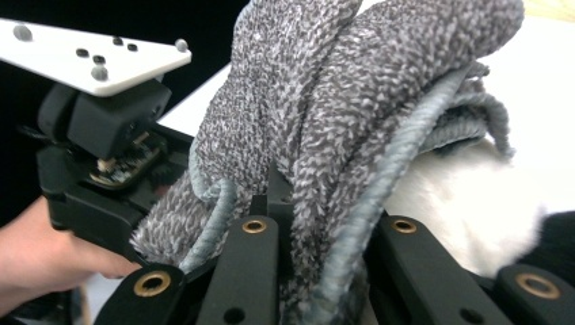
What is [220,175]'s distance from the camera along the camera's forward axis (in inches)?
4.28

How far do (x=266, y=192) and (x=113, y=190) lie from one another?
0.082 m

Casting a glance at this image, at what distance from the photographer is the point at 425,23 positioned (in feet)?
0.243

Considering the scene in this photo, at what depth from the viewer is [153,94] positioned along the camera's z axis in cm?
13.5

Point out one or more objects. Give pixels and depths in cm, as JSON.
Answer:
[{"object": "grey cloth", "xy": [339, 148], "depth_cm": 7.3}]

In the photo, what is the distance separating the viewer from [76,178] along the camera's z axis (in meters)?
0.131

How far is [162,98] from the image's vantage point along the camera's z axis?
0.462 ft

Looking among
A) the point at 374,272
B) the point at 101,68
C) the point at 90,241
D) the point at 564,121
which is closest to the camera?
the point at 374,272

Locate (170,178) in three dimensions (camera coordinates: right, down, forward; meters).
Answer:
(-0.064, 0.008, 0.161)

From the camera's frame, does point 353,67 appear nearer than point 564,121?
Yes

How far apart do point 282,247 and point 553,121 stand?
24.6cm

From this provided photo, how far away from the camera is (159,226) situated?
111 mm

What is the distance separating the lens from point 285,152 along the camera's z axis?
0.085 meters

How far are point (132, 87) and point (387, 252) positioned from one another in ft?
0.400

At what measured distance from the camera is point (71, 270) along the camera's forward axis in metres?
0.156

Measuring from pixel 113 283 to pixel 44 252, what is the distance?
0.528 feet

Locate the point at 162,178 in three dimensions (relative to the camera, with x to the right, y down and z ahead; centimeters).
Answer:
(-6.6, 0.8, 15.7)

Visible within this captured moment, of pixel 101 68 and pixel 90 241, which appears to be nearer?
pixel 101 68
